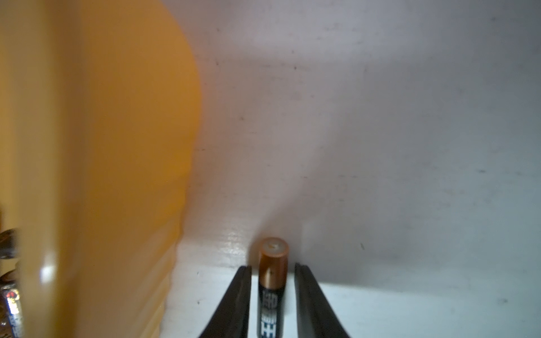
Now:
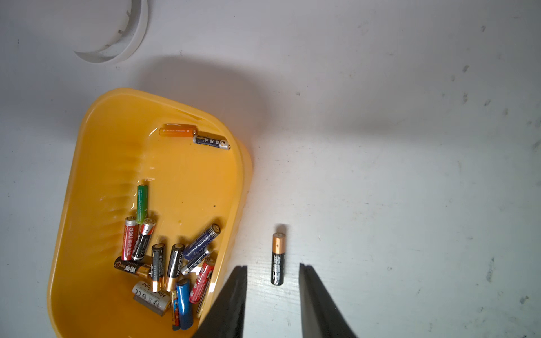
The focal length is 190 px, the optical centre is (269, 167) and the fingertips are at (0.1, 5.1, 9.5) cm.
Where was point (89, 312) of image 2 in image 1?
out of view
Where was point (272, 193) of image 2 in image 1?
[256, 150]
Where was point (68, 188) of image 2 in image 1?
out of view
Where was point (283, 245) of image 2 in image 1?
[282, 269]
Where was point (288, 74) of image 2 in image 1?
out of view
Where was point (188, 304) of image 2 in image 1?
out of view
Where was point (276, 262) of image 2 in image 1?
[268, 305]
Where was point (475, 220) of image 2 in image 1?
out of view
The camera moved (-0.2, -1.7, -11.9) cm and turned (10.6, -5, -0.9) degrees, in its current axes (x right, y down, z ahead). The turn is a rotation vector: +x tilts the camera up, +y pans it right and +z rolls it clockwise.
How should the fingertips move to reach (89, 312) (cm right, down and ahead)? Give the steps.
In image 1: out of view, so can't triangulate
Estimated depth ≈ 20.8 cm
Right of the camera ≈ -19.8 cm
Down from the camera ≈ 14.8 cm
Offset = (right, down, depth) - fingertips = (-19.8, 14.8, 20.8) - (0.1, 5.1, 9.5) = (-19.9, 9.7, 11.3) cm
Would the fingertips close on that exact spot? no
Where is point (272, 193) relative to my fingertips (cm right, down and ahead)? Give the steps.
In image 1: (256, 150)
Lens distortion: small
Corrected for the turn = (256, 150) rotated by (-10.6, 5, 0.9) degrees = (273, 185)
Disparity in y = 185 - 193 = -8 px, too small to triangulate
Estimated depth ≈ 20.6 cm
Right of the camera ≈ 0.3 cm
Down from the camera ≈ 2.6 cm
Offset = (right, down, depth) - fingertips = (0.3, 2.6, 20.6) - (0.1, 5.1, 9.5) = (0.2, -2.5, 11.1) cm
Would the fingertips close on that exact spot? no
